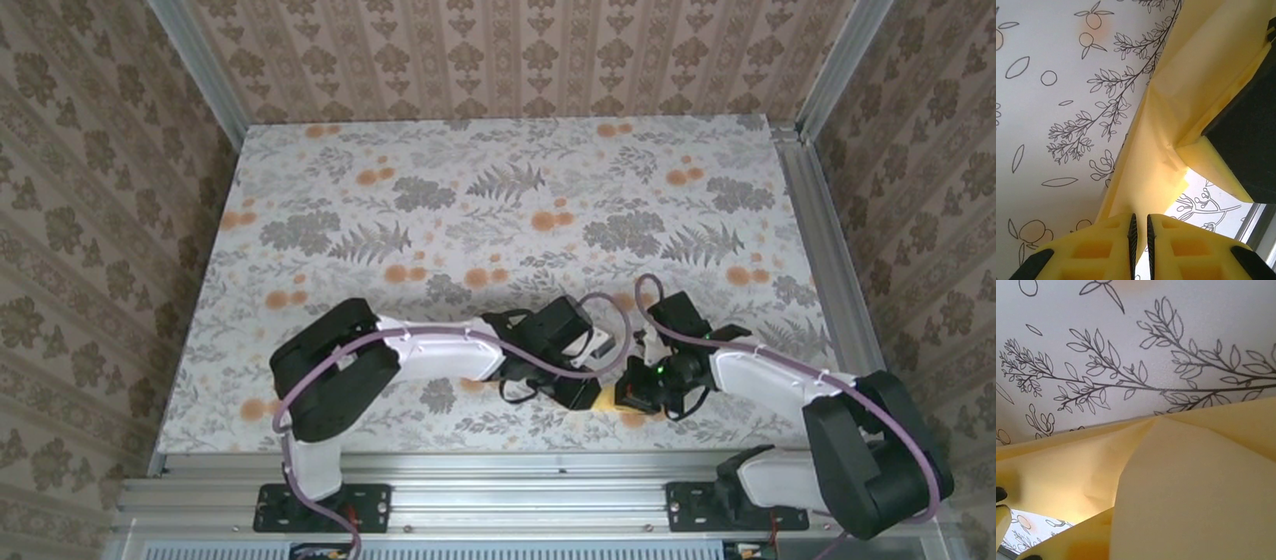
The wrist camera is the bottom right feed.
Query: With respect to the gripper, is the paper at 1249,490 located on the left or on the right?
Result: Right, no doubt.
